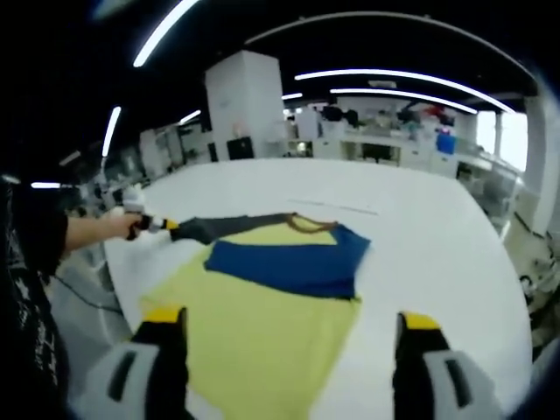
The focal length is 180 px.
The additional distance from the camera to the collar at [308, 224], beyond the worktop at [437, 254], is 15.9 centimeters.
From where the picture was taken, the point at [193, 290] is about 30.4 centimeters away.
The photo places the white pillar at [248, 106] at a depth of 233.1 centimeters.
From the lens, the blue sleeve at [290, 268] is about 33.4 centimeters away.
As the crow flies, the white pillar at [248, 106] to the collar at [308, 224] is 270.6 centimeters.
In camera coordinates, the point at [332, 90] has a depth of 493.7 centimeters.
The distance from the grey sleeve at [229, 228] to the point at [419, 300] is 46.9 centimeters.
